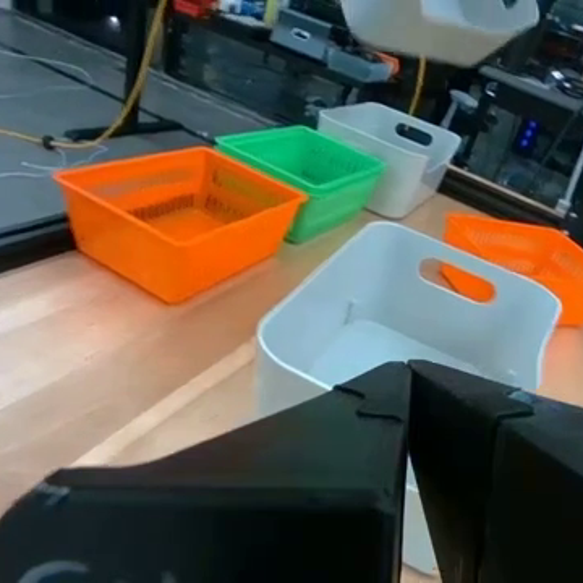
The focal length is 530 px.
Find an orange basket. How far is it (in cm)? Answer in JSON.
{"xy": [180, 216], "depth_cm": 47.2}
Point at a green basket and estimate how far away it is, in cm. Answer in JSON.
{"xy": [292, 153], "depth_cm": 57.9}
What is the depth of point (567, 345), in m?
0.488
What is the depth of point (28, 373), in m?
0.285
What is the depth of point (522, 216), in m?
0.762
